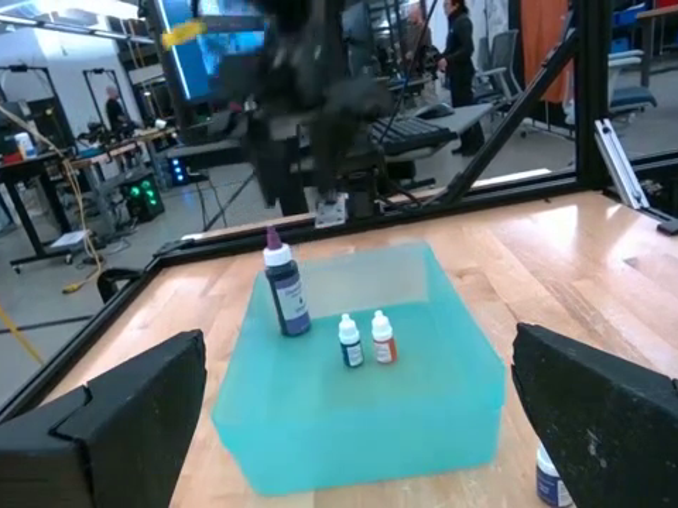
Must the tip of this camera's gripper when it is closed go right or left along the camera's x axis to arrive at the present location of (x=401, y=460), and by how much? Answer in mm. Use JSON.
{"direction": "right", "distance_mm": 36}

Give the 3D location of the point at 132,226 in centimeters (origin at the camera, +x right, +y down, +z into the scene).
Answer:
(-177.3, -23.7, 381.3)

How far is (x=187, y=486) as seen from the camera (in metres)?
0.321

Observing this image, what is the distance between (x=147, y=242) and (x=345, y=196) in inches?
116.20

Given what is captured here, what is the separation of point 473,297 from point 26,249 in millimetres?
4433

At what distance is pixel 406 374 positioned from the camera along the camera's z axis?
397mm

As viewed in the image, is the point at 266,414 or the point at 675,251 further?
the point at 675,251

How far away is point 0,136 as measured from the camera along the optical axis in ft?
10.967

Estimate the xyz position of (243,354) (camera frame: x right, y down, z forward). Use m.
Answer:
(-0.077, 0.082, 0.365)

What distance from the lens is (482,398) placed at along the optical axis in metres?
0.267

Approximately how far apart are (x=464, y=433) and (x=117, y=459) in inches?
9.99

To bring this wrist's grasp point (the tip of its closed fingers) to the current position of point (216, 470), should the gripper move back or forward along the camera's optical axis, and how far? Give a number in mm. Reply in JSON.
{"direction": "forward", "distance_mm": 221}

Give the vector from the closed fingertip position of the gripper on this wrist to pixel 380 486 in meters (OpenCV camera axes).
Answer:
(0.023, 0.130, 0.184)

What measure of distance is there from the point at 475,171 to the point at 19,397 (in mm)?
678

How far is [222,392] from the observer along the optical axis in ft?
0.998

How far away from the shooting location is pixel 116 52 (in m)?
4.381

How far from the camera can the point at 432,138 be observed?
96.0 cm

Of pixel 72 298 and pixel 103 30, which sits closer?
pixel 72 298

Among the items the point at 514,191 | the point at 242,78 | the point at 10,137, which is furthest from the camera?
the point at 10,137

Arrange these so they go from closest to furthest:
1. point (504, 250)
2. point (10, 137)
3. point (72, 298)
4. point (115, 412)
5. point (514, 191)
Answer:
1. point (115, 412)
2. point (504, 250)
3. point (514, 191)
4. point (72, 298)
5. point (10, 137)

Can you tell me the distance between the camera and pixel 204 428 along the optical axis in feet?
1.242

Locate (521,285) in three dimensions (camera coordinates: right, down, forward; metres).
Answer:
(0.196, 0.034, 0.502)

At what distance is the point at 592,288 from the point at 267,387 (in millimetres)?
334

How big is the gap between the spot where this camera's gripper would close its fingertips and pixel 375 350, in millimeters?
337

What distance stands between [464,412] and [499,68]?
3.778 metres

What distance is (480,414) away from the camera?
0.274 meters
